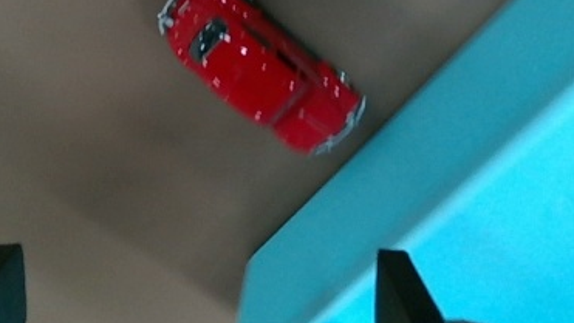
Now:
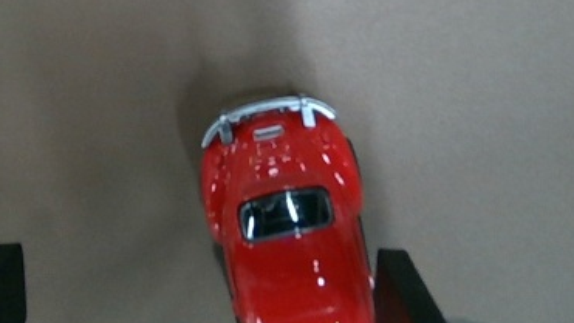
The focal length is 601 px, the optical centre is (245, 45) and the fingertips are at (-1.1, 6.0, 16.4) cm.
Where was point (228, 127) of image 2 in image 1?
[166, 17]
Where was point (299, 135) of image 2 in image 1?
out of view
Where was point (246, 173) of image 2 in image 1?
[184, 31]
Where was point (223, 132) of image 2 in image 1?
[166, 20]
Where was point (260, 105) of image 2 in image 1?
out of view
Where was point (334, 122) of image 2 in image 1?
out of view
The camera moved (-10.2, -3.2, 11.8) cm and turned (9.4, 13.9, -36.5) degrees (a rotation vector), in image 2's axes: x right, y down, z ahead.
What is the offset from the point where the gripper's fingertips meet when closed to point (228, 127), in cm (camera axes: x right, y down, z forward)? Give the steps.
Match in image 1: (166, 17)
Lens distortion: small
Without the rotation = (166, 17) rotated by (-9.4, -13.9, 36.5) degrees = (23, 20)
Shift in x = 23 - 228 = -205 px
Pixels from centre = 23 - 245 = -222 px
Depth = (focal length × move right - pixels from centre × move ahead) / shift = (601 × (-10.2) - (-222) × 11.8) / (-205) = (-6130.2 - (-2619.6)) / (-205) = -3510.6 / (-205) = 17.1 cm
Right of the camera = (x - centre x) × depth / focal length = (228 - 245) × 17.1 / 601 = -0.5 cm
Down from the camera = (y - centre y) × depth / focal length = (127 - 45) × 17.1 / 601 = 2.3 cm
Offset = (right, down, depth) - fingertips = (-0.5, 2.3, 17.1) - (-1.1, 6.0, 16.4) = (0.6, -3.7, 0.7) cm
Between the fingers? no
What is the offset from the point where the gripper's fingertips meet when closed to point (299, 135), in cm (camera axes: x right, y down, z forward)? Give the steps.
Match in image 1: out of view, so can't triangulate
Depth by eye ≈ 16.0 cm
Right of the camera = (x - centre x) × depth / focal length = (299 - 245) × 16.0 / 601 = 1.4 cm
Down from the camera = (y - centre y) × depth / focal length = (135 - 45) × 16.0 / 601 = 2.4 cm
Offset = (right, down, depth) - fingertips = (1.4, 2.4, 16.0) - (-1.1, 6.0, 16.4) = (2.5, -3.6, -0.4) cm
Between the fingers? no
